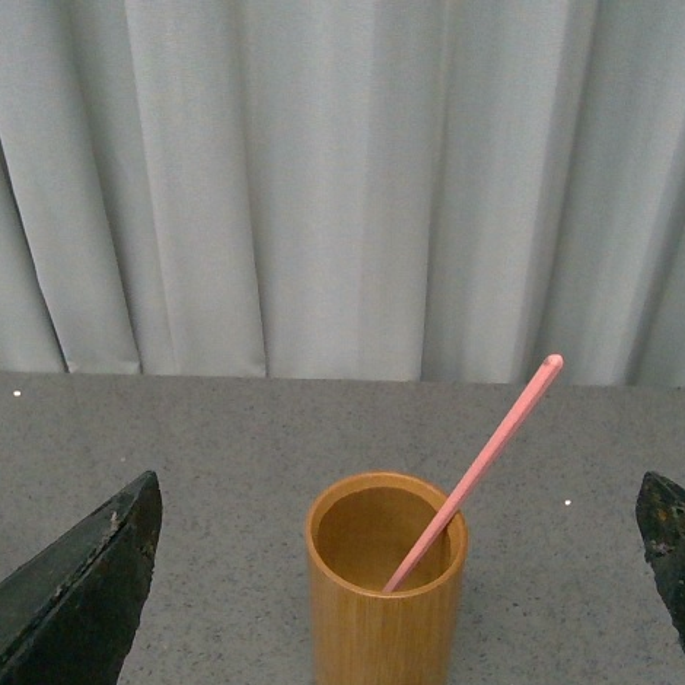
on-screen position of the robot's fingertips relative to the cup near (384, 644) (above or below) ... above
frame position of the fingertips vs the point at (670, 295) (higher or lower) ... lower
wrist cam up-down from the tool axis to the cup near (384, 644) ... 18.7 centimeters down
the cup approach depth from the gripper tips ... 9.4 centimeters
